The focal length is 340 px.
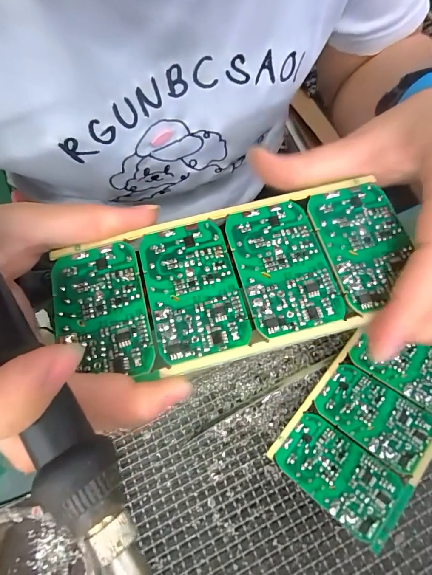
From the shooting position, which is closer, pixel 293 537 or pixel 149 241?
pixel 149 241

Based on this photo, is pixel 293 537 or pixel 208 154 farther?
pixel 208 154

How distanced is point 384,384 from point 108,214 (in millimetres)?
186

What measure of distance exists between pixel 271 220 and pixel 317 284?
0.037m

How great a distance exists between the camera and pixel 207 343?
0.134 meters

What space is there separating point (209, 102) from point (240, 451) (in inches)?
9.90

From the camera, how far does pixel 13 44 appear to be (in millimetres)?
174

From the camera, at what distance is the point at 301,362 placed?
0.254m

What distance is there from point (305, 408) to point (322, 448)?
0.024m

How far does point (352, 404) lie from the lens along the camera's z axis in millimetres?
205

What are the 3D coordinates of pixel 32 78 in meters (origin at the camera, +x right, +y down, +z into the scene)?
(-0.104, -0.118, 0.190)

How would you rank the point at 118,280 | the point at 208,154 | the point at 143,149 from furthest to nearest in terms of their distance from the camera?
1. the point at 208,154
2. the point at 143,149
3. the point at 118,280

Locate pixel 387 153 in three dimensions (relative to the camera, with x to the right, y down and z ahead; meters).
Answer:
(0.081, -0.063, 0.159)

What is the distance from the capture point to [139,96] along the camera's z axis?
0.749ft

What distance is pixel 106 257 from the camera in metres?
0.151

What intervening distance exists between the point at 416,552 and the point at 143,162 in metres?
0.304

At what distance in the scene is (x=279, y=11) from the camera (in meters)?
0.219

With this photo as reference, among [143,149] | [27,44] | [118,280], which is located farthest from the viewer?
[143,149]

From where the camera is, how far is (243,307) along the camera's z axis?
0.457ft

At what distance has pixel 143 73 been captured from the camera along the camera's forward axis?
0.220m

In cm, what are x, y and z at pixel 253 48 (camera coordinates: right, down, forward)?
(2.6, -16.5, 23.2)

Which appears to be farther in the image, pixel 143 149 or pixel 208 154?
pixel 208 154

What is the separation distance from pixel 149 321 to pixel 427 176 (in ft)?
0.422
